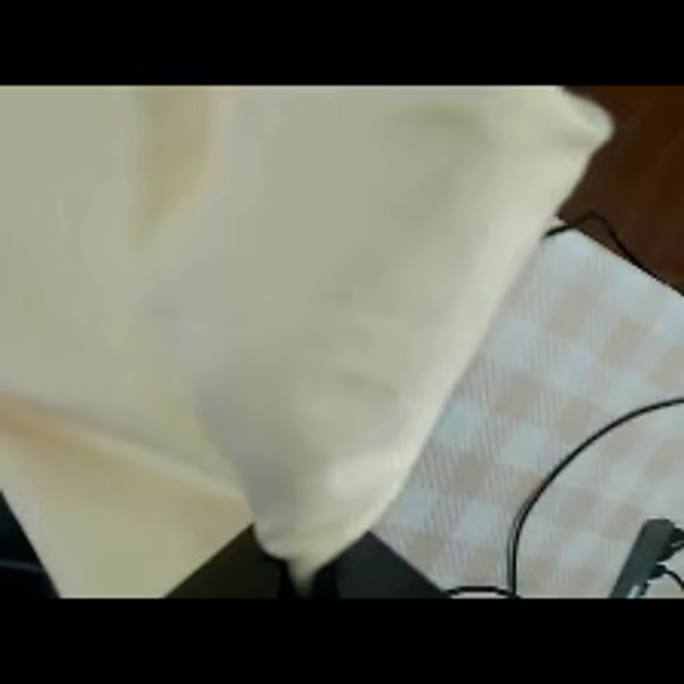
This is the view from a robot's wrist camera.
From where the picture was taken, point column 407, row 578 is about 14.2 centimeters away.
